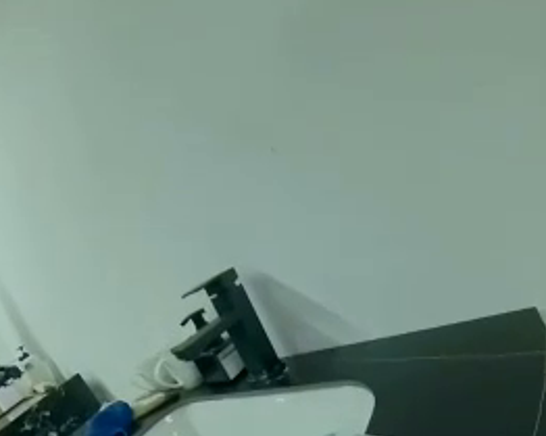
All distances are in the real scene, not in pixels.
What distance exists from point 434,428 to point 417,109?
334 mm

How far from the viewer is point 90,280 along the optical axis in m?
0.752

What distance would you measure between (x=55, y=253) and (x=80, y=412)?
51.6 cm

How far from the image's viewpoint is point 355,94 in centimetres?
38.4

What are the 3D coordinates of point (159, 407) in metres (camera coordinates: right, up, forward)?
(-0.234, -0.350, 0.520)

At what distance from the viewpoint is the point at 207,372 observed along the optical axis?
0.509 metres

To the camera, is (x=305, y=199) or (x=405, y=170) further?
(x=305, y=199)

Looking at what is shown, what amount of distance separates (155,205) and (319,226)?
0.314 m

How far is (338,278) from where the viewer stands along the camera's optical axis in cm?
42.9

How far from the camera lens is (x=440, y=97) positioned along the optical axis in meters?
0.337

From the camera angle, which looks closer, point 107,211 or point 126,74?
point 126,74

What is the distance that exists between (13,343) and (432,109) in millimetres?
1950

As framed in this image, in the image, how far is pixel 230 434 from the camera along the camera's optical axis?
17.24 inches

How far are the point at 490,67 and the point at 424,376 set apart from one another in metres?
0.343

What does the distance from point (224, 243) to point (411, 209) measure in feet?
0.949

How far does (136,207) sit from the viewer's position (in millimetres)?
607

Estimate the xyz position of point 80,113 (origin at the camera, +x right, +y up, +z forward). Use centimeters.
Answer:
(-39.6, 23.8, 64.8)

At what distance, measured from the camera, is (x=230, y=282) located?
465mm

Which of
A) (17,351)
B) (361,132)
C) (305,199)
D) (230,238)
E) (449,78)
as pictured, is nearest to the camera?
(449,78)

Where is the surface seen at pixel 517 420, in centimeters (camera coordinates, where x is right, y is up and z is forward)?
(18.5, -13.5, 15.8)

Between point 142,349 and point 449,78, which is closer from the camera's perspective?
point 449,78

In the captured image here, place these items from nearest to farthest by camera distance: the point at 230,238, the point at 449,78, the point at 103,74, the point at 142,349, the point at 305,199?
1. the point at 449,78
2. the point at 305,199
3. the point at 230,238
4. the point at 103,74
5. the point at 142,349

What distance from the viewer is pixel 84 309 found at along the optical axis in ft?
2.633
